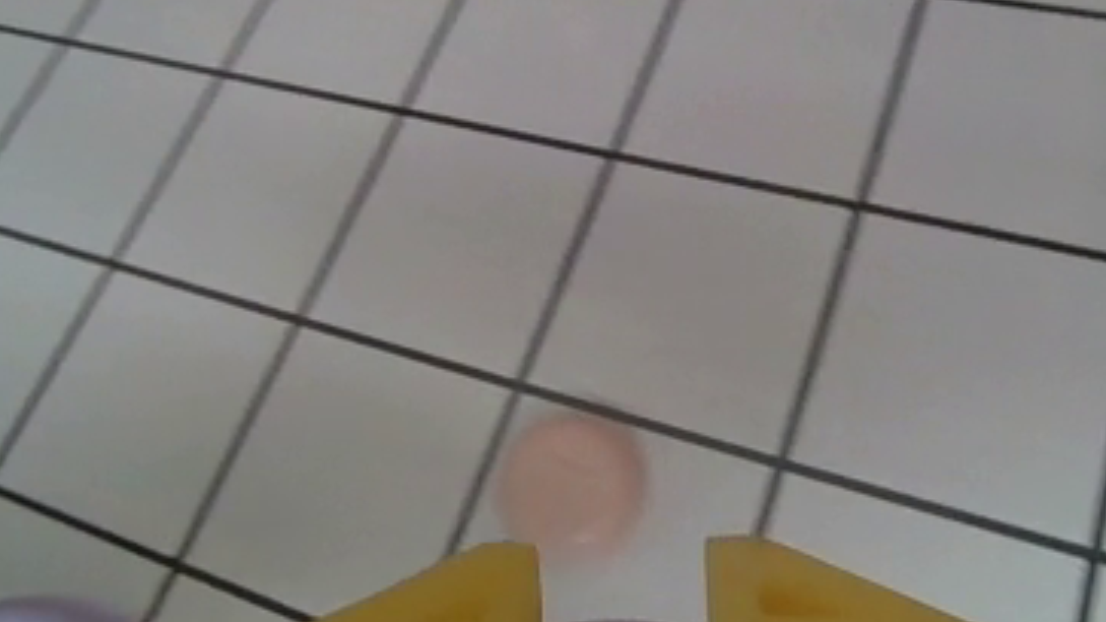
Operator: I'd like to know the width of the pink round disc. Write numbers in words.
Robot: five centimetres
